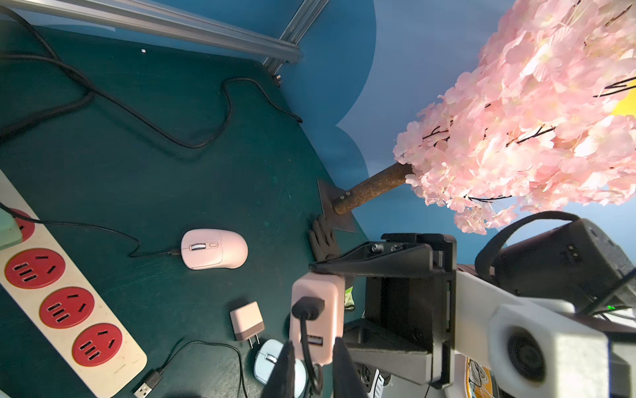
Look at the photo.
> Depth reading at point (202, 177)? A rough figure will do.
The camera sees point (202, 177) at a depth of 40 cm.
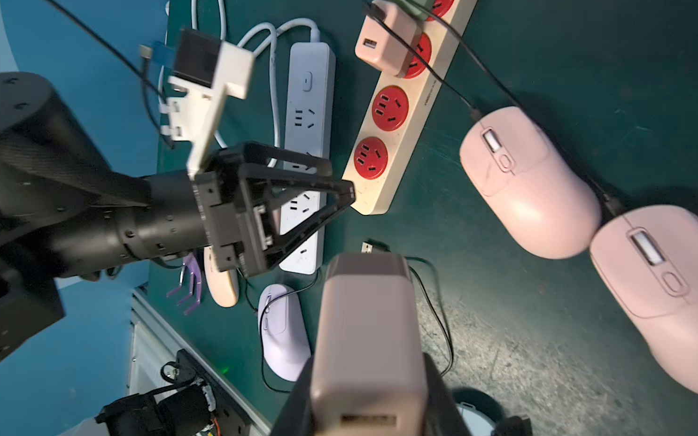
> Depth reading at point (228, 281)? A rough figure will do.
The camera sees point (228, 281) at a depth of 46 cm.
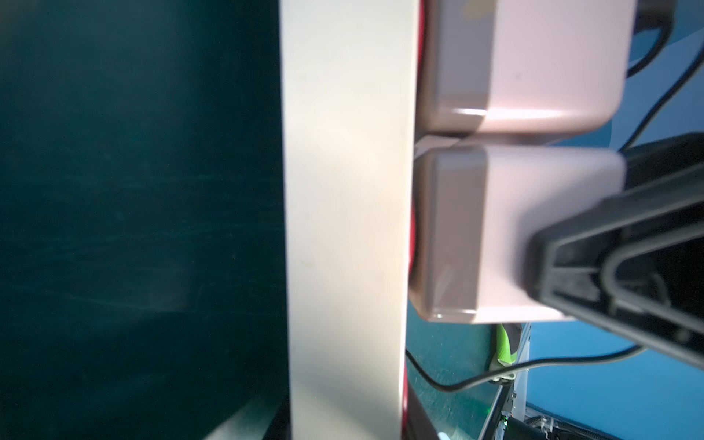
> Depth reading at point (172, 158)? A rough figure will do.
The camera sees point (172, 158) at a depth of 7 cm.
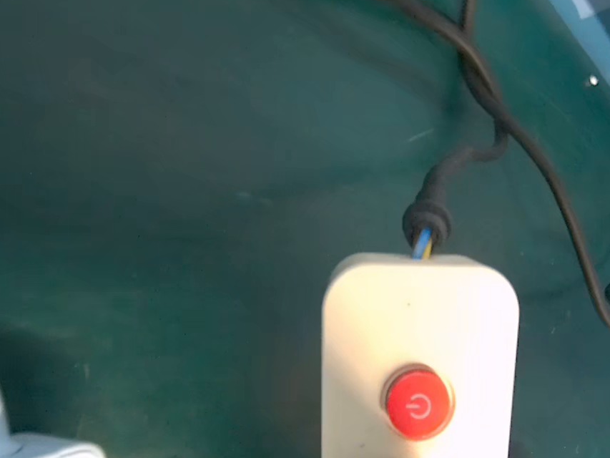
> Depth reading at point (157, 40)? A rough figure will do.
The camera sees point (157, 40) at a depth of 17 cm.
